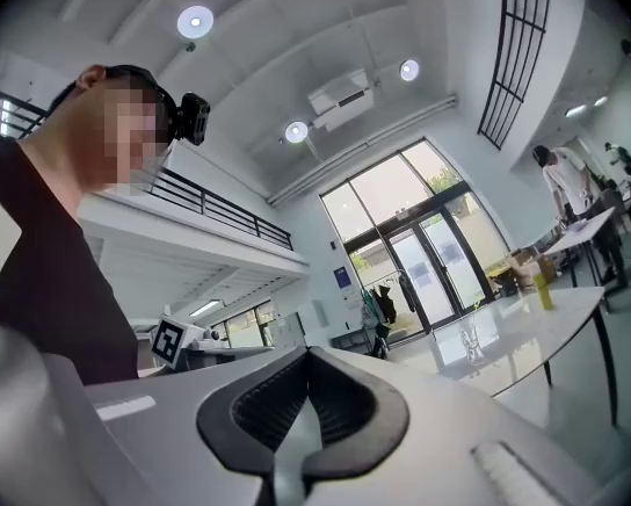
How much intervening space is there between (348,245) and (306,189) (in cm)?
202.3

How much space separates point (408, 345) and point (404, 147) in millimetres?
4913

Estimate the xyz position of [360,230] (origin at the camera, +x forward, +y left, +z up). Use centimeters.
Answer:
(430.0, -111.3, 56.8)

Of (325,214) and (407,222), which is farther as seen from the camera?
(325,214)

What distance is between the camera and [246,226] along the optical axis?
10.614 feet

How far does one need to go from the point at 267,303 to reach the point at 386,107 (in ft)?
22.22

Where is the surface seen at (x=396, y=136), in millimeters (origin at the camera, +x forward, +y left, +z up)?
(4010, -2152, 3110)

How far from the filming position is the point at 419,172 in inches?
156.69

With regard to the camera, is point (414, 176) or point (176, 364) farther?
point (414, 176)

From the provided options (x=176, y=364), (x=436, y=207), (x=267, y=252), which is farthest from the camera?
(x=436, y=207)

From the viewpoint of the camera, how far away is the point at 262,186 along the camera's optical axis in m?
4.55

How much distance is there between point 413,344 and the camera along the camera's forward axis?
9.915ft

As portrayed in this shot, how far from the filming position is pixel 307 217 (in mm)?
4658

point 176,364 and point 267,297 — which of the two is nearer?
point 176,364

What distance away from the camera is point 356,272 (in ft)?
13.40

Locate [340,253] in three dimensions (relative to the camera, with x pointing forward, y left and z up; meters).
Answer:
(4.088, -0.586, -0.011)

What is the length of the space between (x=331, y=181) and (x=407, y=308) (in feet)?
12.03

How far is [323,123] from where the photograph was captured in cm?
361.5

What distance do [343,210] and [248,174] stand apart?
265.7 cm

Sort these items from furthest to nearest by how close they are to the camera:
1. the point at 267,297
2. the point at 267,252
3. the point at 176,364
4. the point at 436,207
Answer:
1. the point at 267,297
2. the point at 436,207
3. the point at 267,252
4. the point at 176,364

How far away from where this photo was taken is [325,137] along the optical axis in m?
4.52

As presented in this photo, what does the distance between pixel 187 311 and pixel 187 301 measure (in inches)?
18.25

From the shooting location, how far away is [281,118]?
148.54 inches
